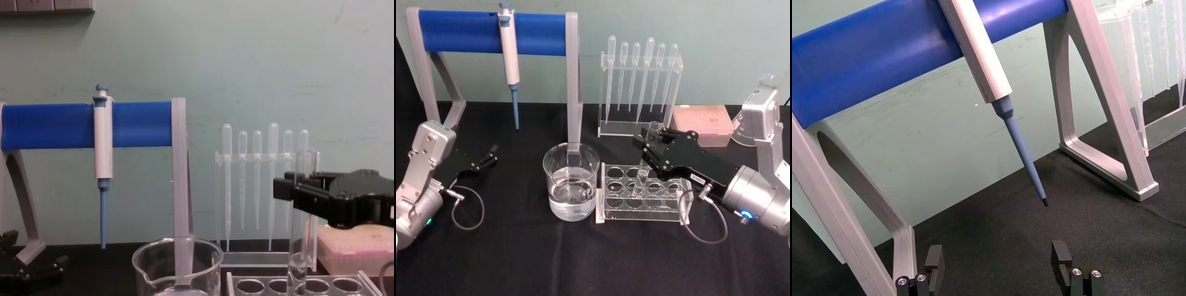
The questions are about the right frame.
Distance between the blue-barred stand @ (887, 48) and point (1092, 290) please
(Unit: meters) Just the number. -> 0.230
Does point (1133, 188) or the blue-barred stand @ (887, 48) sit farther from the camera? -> point (1133, 188)
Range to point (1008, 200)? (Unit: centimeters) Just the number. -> 37.8
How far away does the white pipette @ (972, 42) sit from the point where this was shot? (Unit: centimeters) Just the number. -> 21.6
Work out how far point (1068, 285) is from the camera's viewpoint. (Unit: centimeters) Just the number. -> 14.7
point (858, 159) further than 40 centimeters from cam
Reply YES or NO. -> YES.
